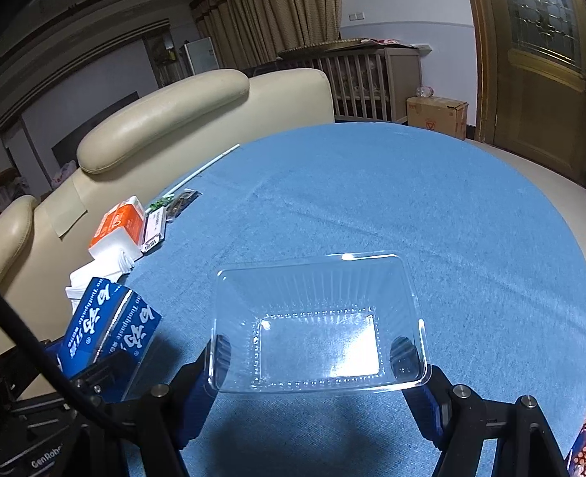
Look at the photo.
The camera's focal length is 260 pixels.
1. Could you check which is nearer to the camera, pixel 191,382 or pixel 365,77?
Pixel 191,382.
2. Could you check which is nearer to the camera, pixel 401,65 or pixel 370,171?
Pixel 370,171.
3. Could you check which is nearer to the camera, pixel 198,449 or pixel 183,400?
Pixel 183,400.
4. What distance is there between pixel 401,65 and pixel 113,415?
~229.0 cm.
